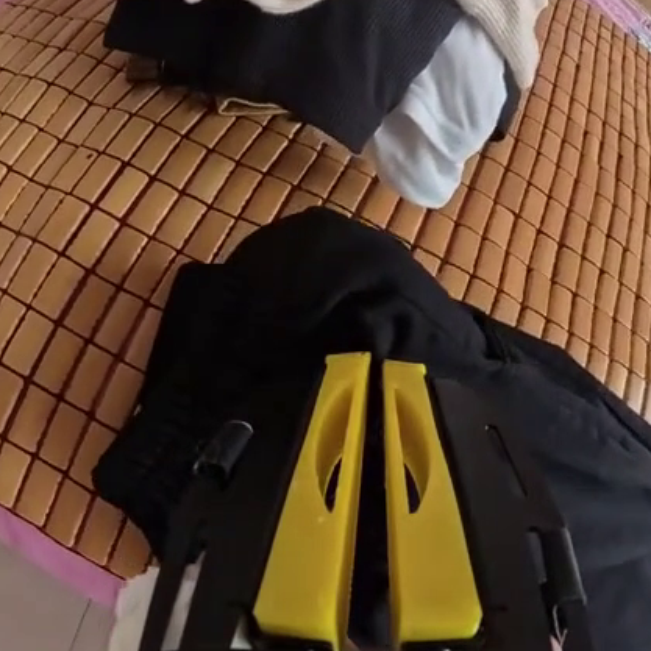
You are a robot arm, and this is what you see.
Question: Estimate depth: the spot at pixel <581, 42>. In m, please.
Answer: 0.408m

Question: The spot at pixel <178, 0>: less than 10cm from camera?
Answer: Nope

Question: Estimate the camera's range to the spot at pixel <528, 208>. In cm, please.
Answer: 31.5cm

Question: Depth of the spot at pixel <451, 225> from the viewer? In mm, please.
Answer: 296mm

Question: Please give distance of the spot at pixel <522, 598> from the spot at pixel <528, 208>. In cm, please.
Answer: 32.0cm

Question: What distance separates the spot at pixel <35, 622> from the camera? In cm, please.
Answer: 55.1cm

